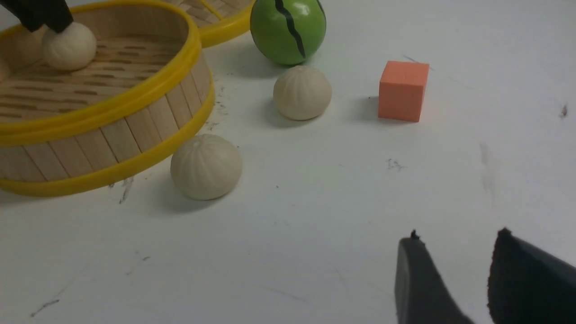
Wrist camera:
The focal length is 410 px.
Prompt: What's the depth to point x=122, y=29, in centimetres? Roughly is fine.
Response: 45 centimetres

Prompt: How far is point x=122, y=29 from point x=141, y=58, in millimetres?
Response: 56 millimetres

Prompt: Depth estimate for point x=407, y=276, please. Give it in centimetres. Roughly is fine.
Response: 9 centimetres

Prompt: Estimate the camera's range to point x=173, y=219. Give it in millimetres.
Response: 305 millimetres

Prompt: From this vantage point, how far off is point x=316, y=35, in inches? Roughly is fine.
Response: 16 inches

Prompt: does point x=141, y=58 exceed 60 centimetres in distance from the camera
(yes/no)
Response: no

